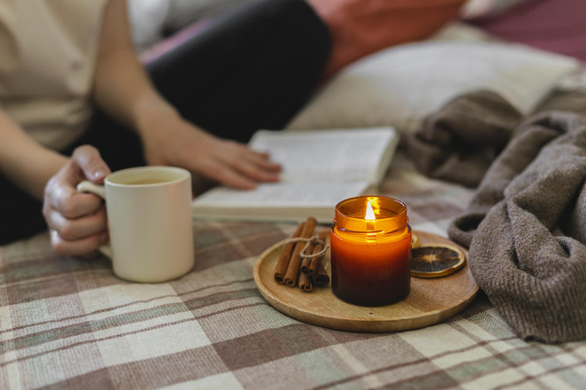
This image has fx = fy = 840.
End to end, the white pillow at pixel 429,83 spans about forty-one centimetres.
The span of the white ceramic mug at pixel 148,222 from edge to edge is eight centimetres.
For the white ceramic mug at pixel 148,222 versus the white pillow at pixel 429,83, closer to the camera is the white ceramic mug.
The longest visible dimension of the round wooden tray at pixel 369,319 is eighteen centimetres.
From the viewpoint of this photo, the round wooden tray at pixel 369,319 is seventy centimetres away.
